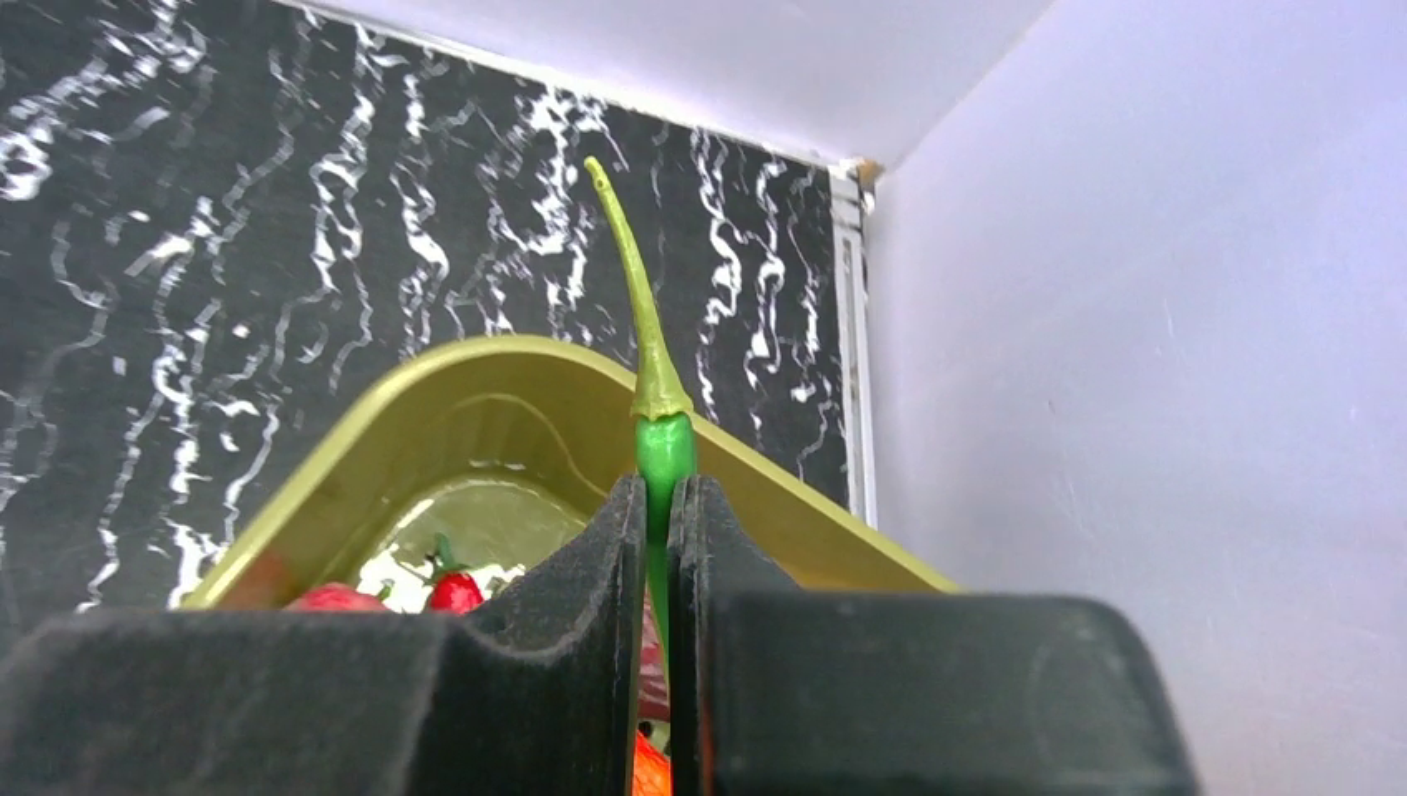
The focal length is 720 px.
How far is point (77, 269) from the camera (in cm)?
39.3
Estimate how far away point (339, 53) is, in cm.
50.3
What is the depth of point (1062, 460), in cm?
41.9
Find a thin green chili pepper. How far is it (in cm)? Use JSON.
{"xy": [666, 455], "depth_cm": 13.9}
